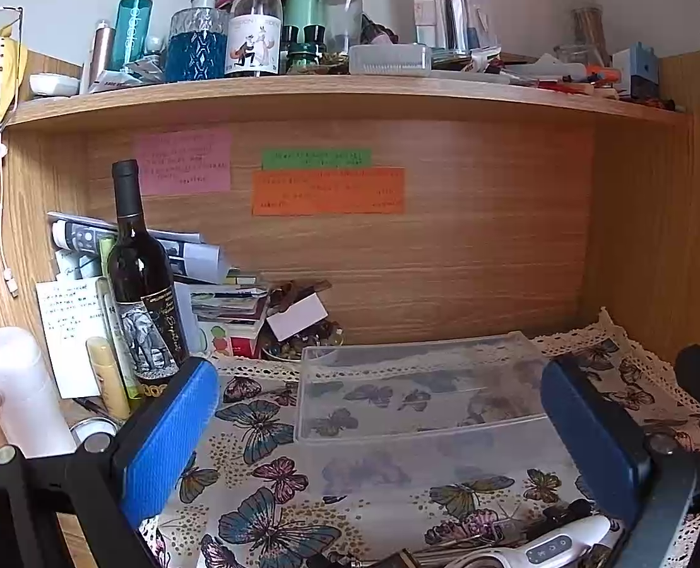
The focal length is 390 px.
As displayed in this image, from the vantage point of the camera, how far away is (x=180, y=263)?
396mm

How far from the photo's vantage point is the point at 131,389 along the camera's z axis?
1.312 ft

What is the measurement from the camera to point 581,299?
1.874ft

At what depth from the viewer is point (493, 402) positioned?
0.415 metres

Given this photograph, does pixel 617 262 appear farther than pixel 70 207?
Yes

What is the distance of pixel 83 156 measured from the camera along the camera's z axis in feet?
1.436

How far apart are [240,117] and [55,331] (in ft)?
1.129

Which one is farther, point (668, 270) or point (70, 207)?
point (70, 207)

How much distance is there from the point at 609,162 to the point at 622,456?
1.855ft

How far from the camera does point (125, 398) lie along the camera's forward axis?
0.396m

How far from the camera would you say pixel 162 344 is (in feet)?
1.160

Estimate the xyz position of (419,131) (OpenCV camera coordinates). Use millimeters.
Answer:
(91, -203, 483)

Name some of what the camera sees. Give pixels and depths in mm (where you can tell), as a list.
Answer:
- white cylinder (17,398)
- clear plastic organizer tray (418,405)
- cluttered shelf (330,96): 287 mm
- dark wine bottle (144,285): 333 mm
- butterfly cloth (267,474): 322 mm

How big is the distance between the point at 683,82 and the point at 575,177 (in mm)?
245

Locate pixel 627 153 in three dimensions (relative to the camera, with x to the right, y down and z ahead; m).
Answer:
(0.390, -0.177, 0.419)

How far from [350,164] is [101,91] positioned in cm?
32.4

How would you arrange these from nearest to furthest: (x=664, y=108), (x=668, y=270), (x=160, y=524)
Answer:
(x=160, y=524) → (x=664, y=108) → (x=668, y=270)

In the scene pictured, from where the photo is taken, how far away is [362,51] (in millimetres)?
247
